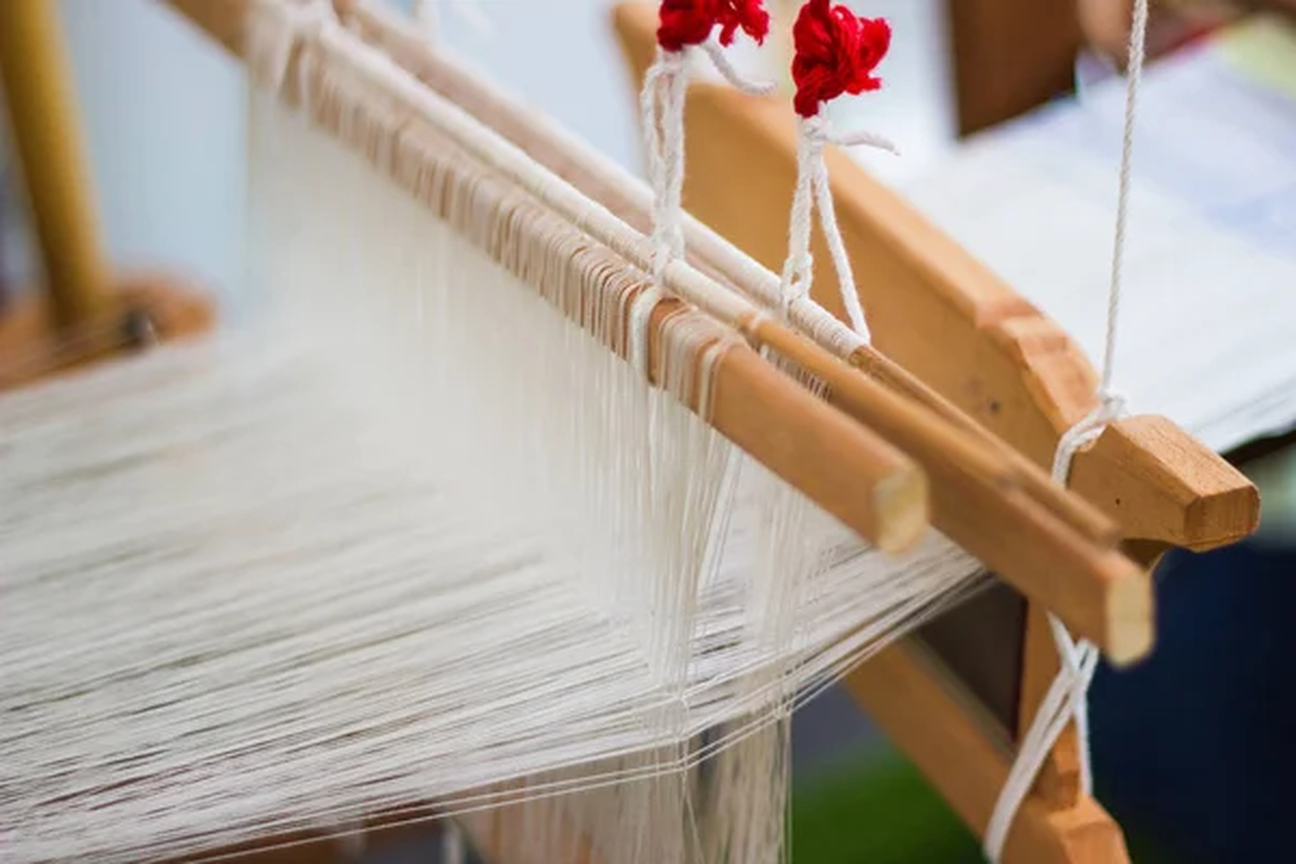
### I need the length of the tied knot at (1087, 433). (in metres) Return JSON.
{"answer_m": 0.036}

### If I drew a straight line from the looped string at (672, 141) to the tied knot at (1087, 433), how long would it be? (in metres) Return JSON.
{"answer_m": 0.174}

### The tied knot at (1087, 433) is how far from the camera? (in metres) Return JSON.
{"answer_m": 0.808}

